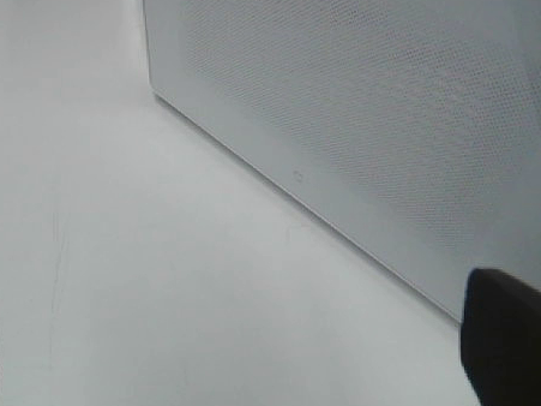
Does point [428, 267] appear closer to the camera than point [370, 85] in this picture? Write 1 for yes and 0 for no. 0
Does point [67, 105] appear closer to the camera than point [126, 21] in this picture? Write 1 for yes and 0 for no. 1
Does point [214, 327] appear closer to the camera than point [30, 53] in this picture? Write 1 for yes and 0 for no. 1
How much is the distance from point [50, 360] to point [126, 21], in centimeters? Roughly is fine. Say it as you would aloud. thirty-eight centimetres
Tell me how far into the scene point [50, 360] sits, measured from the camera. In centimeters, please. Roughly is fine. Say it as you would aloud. thirty-eight centimetres
